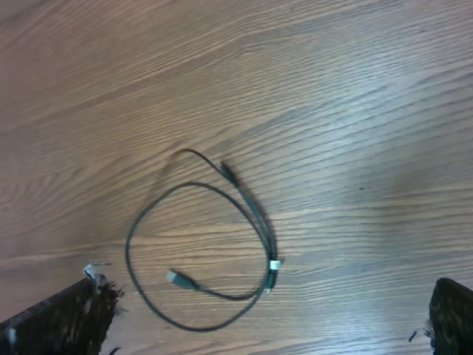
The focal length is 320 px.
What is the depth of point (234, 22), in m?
0.390
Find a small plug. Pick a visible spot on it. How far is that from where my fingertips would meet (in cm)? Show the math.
Where the fingertips would meet: at (276, 293), depth ≈ 9.5 cm
Small plug: at (177, 279), depth ≈ 44.3 cm
Ahead = object depth - fingertip depth = 44.3 - 9.5 = 34.8 cm
Right of the fingertips ≈ -13.8 cm
Down from the fingertips ≈ 10.9 cm
Total distance = √(ahead² + right² + down²) = √(34.8² + (-13.8)² + 10.9²) = 39.0 cm
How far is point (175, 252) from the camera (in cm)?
44.8
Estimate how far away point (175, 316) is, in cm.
45.9
